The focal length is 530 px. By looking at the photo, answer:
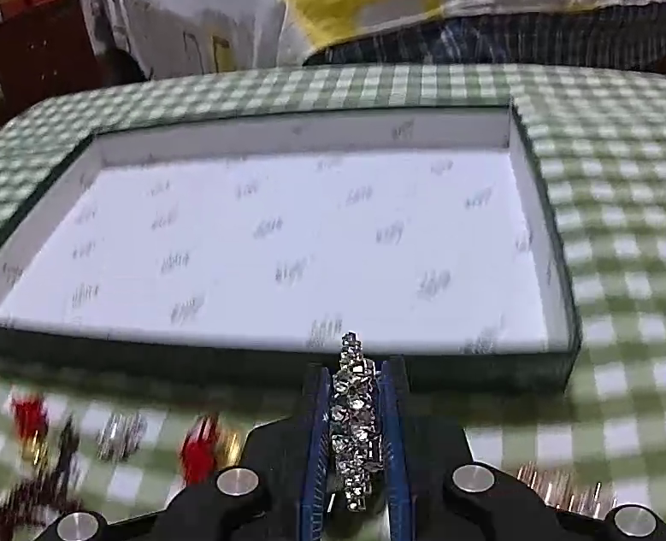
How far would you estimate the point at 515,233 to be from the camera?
0.912 ft

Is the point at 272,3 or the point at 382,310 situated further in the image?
the point at 272,3

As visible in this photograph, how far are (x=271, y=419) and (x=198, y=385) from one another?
40 mm

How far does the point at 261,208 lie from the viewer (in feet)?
1.076

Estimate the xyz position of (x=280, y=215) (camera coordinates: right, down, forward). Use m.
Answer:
(-0.032, -0.033, 0.320)

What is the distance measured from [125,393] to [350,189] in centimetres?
18.4

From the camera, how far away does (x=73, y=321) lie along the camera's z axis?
0.271 metres

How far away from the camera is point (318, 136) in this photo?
1.189ft

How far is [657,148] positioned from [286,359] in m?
0.316

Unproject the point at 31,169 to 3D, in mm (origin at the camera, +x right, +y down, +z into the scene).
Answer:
(-291, -93, 438)

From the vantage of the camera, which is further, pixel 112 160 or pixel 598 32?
pixel 598 32

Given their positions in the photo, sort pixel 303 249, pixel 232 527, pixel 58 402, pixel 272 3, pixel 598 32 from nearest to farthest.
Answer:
pixel 232 527 → pixel 58 402 → pixel 303 249 → pixel 272 3 → pixel 598 32

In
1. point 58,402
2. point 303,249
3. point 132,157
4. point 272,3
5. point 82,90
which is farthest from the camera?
point 82,90

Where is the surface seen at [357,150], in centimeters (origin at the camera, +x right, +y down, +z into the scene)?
(1.7, -8.4, 36.2)

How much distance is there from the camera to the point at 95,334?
0.212 meters

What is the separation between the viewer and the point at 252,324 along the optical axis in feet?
0.836

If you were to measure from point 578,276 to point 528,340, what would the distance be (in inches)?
2.14

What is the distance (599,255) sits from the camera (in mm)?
258

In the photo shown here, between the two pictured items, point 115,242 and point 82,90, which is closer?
point 115,242

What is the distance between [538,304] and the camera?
0.781ft

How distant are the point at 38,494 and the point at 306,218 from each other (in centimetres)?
21.2

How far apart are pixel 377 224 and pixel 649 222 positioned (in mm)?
165

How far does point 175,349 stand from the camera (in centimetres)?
20.9
